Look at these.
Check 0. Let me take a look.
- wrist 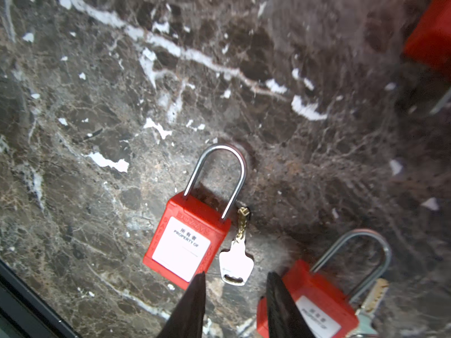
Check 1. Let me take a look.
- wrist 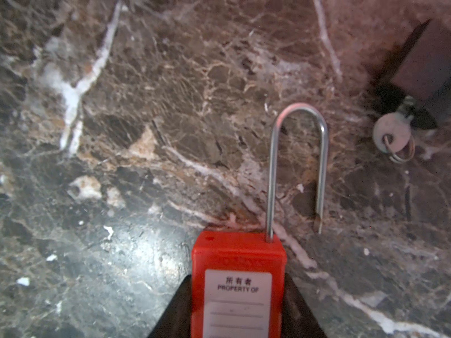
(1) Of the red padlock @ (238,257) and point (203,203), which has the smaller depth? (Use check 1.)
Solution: The red padlock @ (238,257).
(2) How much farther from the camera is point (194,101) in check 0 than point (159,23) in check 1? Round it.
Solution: 3 cm.
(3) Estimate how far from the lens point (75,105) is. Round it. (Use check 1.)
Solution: 10 cm.
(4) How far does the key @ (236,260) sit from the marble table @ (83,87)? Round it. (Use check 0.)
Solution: 15 cm.
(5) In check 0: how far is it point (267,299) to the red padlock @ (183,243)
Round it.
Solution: 5 cm.
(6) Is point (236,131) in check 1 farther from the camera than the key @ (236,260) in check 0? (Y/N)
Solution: N.
